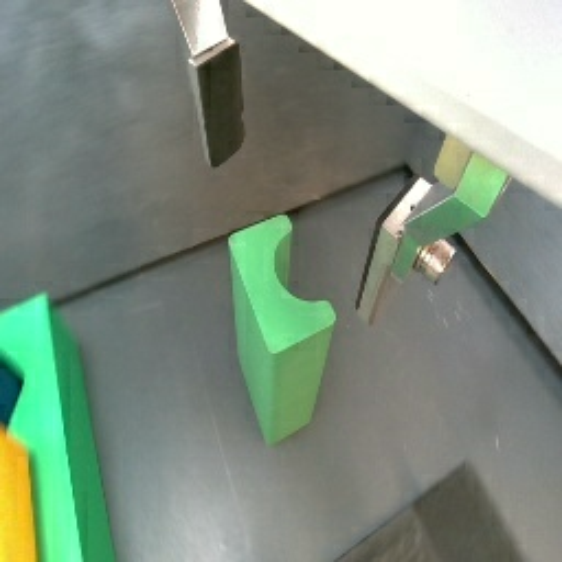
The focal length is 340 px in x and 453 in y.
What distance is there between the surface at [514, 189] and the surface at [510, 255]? Roughly 4.3 centimetres.
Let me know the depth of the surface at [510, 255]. Roughly 28.7 centimetres.
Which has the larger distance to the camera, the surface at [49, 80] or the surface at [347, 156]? The surface at [347, 156].
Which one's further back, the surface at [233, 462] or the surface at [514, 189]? The surface at [514, 189].
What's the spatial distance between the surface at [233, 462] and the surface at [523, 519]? Roughly 18.9 centimetres.
